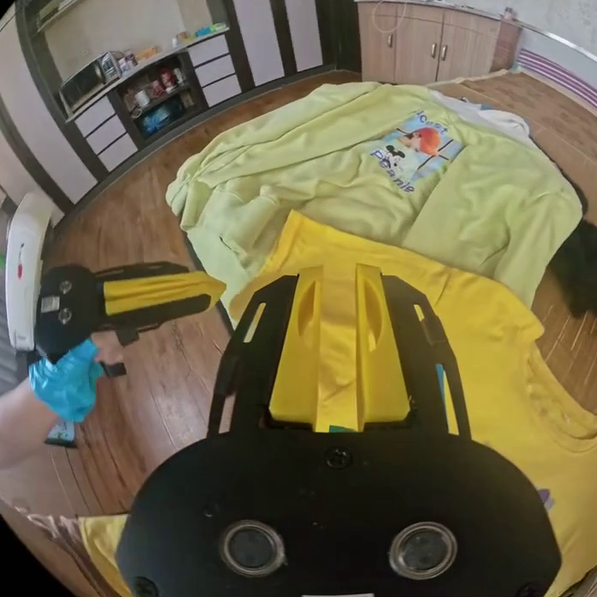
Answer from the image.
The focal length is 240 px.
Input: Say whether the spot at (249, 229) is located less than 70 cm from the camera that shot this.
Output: Yes.
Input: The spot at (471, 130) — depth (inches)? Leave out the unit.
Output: 14.3
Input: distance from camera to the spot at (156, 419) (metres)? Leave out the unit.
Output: 1.088
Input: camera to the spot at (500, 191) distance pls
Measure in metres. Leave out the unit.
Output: 0.268
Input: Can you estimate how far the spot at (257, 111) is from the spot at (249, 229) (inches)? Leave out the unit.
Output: 101.6
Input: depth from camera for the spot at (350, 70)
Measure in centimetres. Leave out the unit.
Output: 218.9
